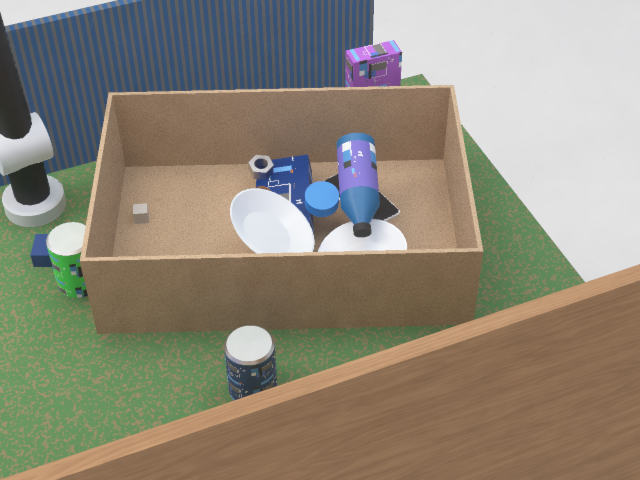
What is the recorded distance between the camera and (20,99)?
1.795 m

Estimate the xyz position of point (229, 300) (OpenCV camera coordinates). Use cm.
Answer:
(-14.0, 9.4, 171.6)

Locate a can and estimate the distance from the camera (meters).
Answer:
[67,258], 1.745 meters

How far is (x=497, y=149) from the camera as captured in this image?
3.227m

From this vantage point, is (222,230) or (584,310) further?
(222,230)

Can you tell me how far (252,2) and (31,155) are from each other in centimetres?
64.9

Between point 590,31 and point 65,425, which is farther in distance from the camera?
point 590,31

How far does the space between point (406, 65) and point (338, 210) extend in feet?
5.427

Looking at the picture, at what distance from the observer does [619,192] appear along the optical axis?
10.159 ft

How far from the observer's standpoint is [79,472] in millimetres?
1021

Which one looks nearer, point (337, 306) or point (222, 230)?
point (337, 306)

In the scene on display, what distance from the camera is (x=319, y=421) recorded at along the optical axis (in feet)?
3.676

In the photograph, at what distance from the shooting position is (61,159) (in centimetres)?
235.0

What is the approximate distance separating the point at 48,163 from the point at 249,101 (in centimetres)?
61.4

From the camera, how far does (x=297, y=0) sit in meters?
2.310

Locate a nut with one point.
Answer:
[260,162]

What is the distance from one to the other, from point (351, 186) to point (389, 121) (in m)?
0.199

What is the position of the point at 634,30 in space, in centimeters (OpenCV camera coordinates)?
(103.0, -68.6, 363.1)

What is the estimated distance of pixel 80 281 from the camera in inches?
70.36
